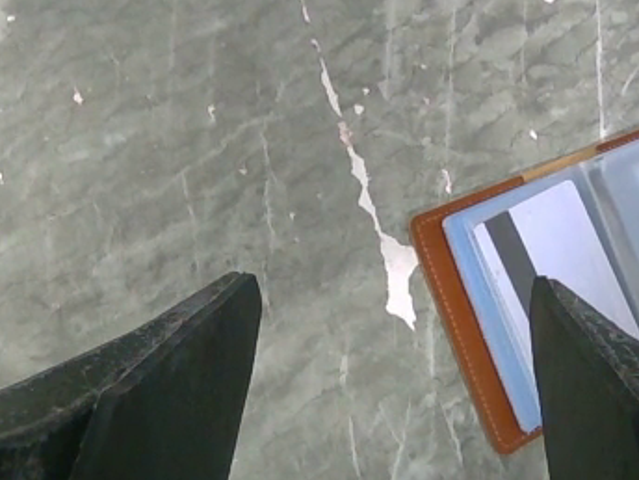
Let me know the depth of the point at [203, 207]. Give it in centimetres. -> approx. 28.2 centimetres
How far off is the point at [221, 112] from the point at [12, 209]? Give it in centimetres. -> approx. 8.1 centimetres
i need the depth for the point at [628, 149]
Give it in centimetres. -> approx. 31.3 centimetres
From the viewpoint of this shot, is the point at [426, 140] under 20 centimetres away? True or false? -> false
